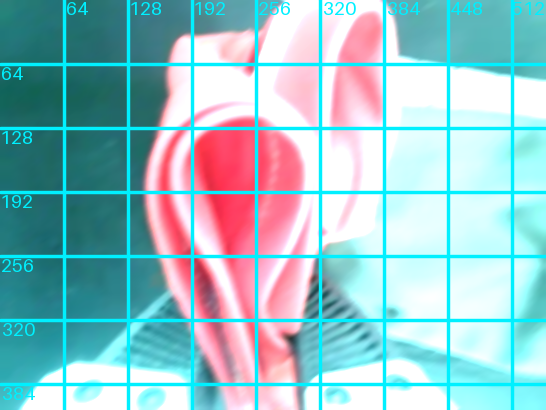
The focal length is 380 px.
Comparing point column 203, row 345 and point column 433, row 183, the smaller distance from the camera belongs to point column 203, row 345.
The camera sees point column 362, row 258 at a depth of 20.8 cm.
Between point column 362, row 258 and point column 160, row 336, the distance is 13.8 cm.
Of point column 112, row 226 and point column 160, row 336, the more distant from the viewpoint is point column 112, row 226.
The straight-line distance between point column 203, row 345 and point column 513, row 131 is 20.6 cm.
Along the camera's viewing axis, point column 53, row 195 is 23.5 cm out.
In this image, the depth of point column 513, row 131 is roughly 21.5 cm.
